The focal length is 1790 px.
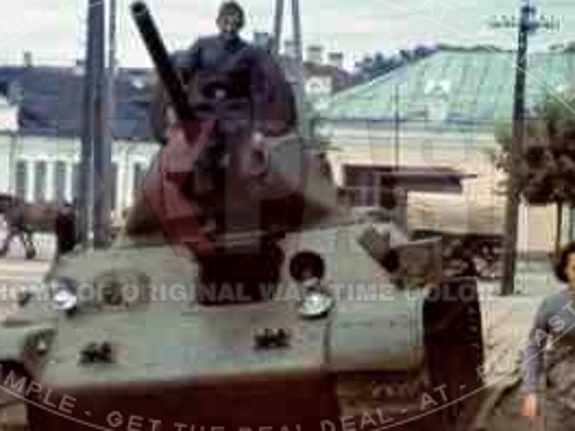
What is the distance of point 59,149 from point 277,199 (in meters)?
34.7

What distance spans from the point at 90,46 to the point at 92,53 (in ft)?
0.50

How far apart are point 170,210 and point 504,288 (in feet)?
74.4

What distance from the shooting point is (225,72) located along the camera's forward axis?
38.2ft

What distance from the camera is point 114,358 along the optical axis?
10.1m

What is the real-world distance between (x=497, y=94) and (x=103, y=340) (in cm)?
2887

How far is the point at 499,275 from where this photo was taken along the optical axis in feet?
130

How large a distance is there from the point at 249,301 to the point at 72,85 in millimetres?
37638

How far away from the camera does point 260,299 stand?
10.8m

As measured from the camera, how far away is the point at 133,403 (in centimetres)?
1006

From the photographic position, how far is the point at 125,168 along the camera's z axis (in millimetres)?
42832

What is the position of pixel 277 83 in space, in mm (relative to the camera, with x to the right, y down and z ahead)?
(-65, -867, 11790)

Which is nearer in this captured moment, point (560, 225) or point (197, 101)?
point (197, 101)

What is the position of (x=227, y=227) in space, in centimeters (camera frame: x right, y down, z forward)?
(-37, 7, 1104)

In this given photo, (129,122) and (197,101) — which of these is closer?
(197,101)

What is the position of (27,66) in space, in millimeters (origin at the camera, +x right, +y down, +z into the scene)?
(-7172, -4113, 49139)

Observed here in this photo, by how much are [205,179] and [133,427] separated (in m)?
1.65

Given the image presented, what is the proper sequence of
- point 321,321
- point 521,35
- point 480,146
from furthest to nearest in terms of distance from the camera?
1. point 480,146
2. point 521,35
3. point 321,321

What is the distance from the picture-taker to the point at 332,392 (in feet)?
32.6

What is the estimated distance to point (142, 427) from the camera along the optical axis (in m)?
10.5

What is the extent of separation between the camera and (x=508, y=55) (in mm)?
36476

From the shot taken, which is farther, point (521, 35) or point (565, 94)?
point (565, 94)

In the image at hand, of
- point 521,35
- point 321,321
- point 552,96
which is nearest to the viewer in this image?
point 321,321
